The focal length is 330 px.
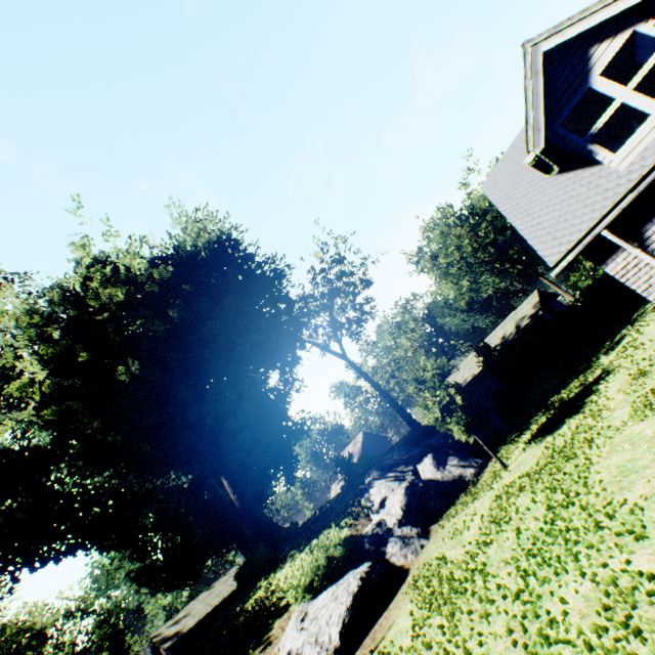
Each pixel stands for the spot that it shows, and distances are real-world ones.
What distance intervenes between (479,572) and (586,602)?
3051mm

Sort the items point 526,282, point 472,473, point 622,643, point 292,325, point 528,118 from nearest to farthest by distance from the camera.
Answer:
point 622,643
point 528,118
point 472,473
point 292,325
point 526,282

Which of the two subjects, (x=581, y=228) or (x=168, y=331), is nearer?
(x=581, y=228)

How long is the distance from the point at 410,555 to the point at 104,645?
58.1m

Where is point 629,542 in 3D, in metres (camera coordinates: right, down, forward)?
(4.13, 2.94, 4.47)

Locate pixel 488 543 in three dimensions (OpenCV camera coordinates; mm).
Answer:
(3809, 5115, 7738)

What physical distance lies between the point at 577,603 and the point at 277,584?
40.9 feet

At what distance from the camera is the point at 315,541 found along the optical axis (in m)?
14.8

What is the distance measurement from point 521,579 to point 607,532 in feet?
5.51

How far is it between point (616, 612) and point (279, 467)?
1753 inches

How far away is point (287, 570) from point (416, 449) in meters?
8.00

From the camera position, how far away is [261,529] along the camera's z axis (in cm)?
2144

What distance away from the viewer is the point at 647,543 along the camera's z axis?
4230mm

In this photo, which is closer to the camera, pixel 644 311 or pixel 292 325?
pixel 644 311

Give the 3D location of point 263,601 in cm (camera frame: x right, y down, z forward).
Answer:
(-252, 1077, 1288)

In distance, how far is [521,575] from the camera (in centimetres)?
570

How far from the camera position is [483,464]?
47.0ft

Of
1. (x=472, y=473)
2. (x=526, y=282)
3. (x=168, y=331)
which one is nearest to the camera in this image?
(x=472, y=473)

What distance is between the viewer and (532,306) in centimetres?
3684

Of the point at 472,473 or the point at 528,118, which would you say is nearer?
the point at 528,118

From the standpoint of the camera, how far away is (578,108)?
11.2m

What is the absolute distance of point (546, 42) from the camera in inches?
265

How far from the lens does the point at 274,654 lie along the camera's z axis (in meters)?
9.66
